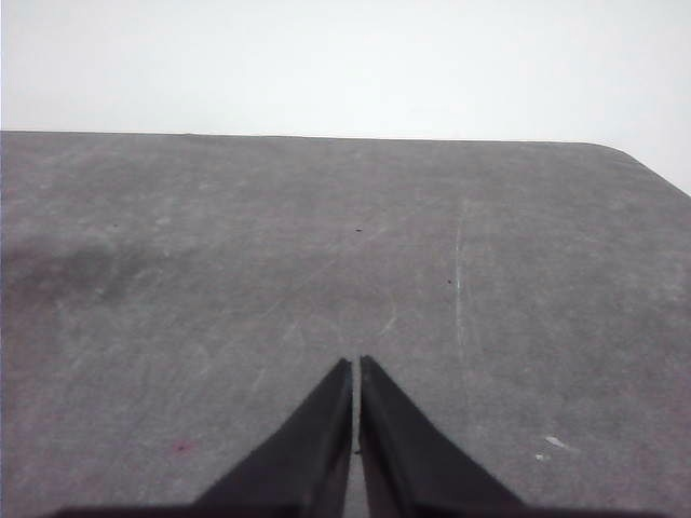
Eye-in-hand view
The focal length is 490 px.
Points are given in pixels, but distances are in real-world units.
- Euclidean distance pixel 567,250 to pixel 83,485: 395 mm
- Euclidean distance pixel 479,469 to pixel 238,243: 381 mm
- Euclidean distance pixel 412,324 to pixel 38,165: 504 mm
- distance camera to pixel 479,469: 75 mm
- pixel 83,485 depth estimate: 230 mm
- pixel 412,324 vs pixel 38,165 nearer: pixel 412,324
